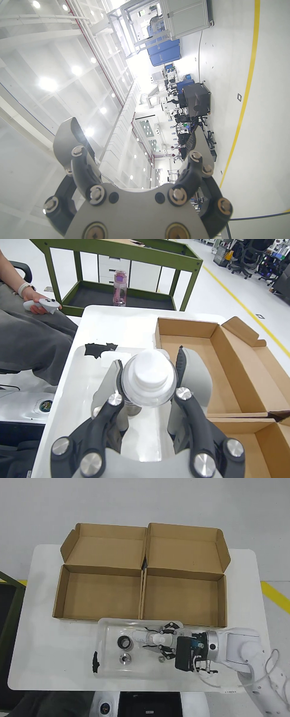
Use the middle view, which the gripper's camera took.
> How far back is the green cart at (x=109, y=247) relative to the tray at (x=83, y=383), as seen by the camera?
22.8 cm.
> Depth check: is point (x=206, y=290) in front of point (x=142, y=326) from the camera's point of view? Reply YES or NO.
NO.
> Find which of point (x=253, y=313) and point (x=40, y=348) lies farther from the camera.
Point (x=253, y=313).
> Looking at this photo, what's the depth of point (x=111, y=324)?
55.0 cm.
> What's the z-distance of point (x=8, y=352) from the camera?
51.4 cm.
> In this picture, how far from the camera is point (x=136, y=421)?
33.0 cm.
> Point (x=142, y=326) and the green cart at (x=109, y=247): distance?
35.9 cm.
